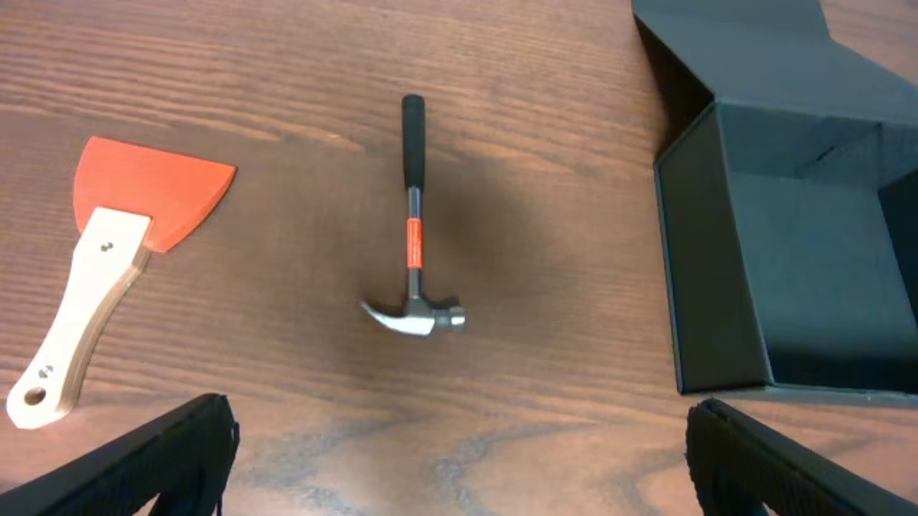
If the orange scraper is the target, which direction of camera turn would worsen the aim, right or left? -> right
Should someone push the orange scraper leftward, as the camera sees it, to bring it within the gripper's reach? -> no
